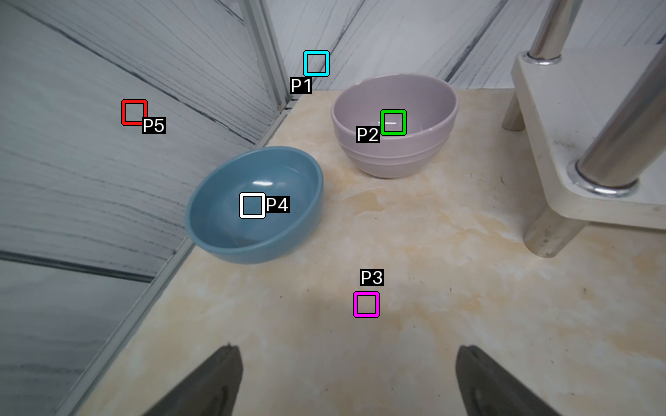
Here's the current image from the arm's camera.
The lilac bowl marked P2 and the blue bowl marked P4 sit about 0.172 m from each other.
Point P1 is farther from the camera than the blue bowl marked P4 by 0.162 m.
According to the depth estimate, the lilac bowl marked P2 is 0.257 m from the camera.
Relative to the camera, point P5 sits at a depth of 0.233 m.
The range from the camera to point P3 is 0.169 m.
